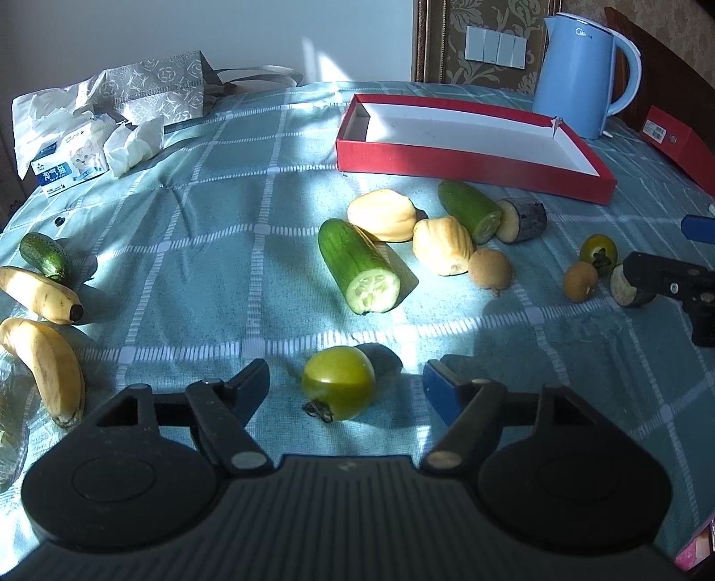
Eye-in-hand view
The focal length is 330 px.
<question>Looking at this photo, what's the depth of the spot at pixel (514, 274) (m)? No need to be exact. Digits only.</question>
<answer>0.23</answer>
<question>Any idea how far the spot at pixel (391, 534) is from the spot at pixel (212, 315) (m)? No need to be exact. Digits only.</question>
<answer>0.19</answer>
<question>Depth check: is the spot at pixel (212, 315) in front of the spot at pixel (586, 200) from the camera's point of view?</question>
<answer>yes</answer>
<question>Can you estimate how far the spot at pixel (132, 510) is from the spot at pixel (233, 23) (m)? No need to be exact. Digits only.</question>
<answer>0.87</answer>
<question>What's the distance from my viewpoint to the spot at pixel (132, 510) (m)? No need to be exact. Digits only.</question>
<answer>0.04</answer>
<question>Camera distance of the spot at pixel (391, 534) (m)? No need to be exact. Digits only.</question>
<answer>0.04</answer>
